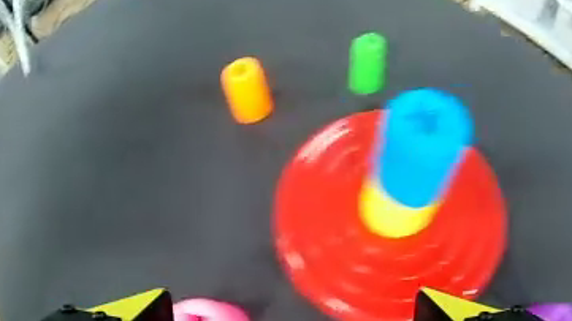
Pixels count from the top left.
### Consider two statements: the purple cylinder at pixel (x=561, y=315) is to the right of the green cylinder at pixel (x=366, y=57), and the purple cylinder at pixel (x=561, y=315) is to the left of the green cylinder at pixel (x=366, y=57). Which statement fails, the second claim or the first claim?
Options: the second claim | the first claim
the second claim

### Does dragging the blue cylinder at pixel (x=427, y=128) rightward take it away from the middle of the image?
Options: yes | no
yes

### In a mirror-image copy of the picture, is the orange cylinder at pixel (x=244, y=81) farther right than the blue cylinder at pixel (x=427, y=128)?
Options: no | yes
yes

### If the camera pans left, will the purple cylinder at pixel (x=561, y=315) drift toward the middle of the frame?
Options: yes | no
no

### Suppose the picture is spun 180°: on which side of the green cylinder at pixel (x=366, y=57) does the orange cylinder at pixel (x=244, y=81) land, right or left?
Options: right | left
right

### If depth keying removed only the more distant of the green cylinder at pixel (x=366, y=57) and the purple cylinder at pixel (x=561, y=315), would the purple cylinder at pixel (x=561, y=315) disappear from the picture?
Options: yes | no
no

